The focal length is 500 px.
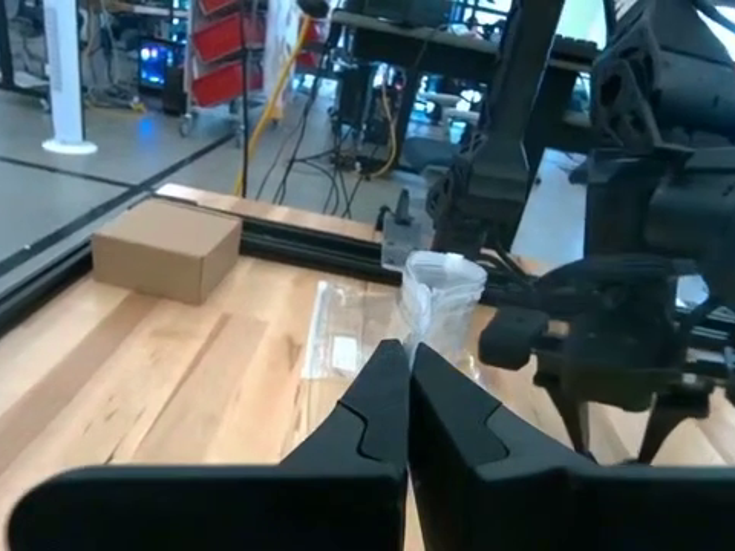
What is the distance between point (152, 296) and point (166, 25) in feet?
14.133

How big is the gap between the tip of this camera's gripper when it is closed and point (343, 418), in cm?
4.2

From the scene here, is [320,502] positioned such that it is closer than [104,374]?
Yes

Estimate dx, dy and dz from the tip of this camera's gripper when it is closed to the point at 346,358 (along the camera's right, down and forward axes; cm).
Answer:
(-2.6, 5.2, 31.9)

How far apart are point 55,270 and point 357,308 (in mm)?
280

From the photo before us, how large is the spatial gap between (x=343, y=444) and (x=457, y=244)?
0.512 metres

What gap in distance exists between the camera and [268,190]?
9.308 feet

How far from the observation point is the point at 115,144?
3.354 m

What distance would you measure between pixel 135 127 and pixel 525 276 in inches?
156.57

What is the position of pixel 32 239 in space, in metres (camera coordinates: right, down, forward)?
(-1.392, -0.150, 2.021)

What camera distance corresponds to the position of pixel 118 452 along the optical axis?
0.974 feet

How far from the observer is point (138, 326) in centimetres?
41.0

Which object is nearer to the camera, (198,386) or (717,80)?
(717,80)

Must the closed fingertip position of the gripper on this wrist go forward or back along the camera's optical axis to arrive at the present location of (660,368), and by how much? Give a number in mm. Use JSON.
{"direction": "forward", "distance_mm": 167}

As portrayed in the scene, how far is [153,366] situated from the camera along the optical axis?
0.372 metres

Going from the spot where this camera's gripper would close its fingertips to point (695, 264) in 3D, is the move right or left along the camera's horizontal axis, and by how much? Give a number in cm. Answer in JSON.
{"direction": "right", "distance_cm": 16.0}

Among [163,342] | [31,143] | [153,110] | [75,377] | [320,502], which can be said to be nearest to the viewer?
[320,502]

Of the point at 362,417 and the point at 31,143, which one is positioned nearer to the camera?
the point at 362,417

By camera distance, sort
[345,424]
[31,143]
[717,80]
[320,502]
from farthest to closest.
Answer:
1. [31,143]
2. [717,80]
3. [345,424]
4. [320,502]

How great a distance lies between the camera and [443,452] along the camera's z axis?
0.071 metres

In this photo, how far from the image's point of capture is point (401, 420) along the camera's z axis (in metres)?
0.069

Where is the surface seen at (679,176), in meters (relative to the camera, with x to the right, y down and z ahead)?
(0.161, -0.051, 0.259)

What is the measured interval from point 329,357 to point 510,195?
0.246 metres

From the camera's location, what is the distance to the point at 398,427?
67mm

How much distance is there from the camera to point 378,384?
8.1cm

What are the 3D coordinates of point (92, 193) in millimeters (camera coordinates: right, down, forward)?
(-1444, -430, 2566)

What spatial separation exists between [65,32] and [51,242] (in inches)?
60.67
